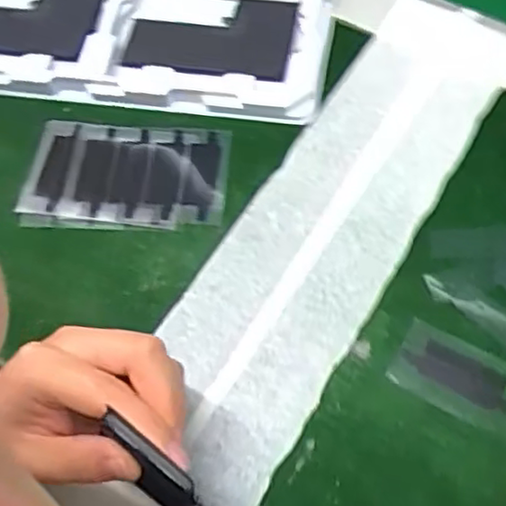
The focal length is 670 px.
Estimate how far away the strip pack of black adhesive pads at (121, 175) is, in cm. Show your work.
Edges: (27, 173), (225, 187)
True size ≈ 11.9 cm
Apparent size = sqrt((225 - 27)^2 + (187 - 173)^2) = 198 px
Depth = focal length * true size / apparent size = 670 * 11.9 / 198 = 40.3 cm
